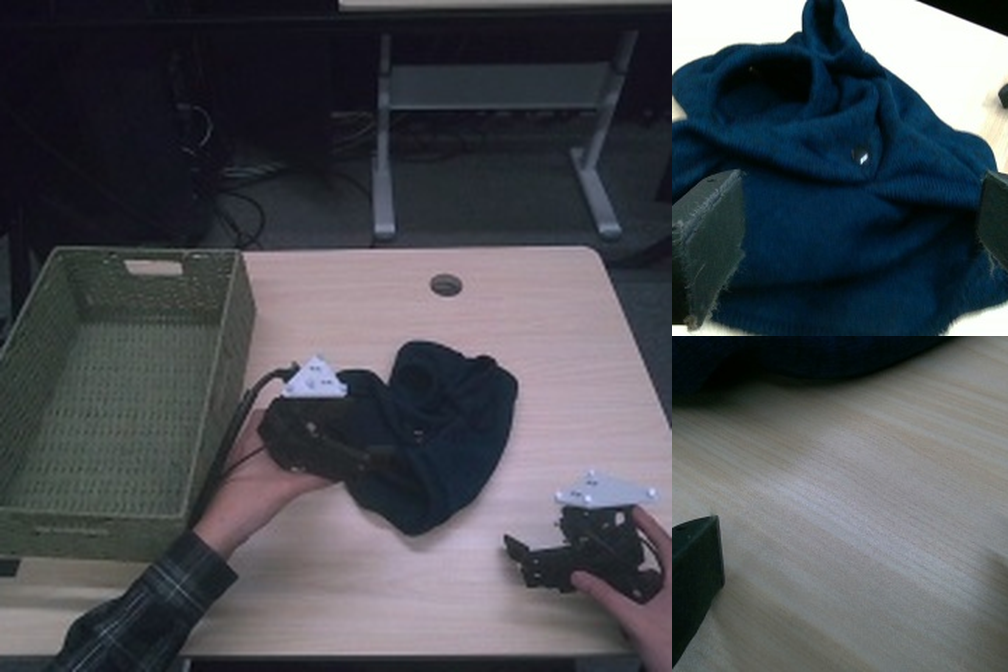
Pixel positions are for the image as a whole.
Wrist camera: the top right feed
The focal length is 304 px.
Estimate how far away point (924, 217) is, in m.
0.17
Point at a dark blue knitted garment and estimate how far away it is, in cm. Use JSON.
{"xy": [832, 189], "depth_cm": 14.9}
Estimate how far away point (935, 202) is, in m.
0.15
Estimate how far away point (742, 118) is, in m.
0.20
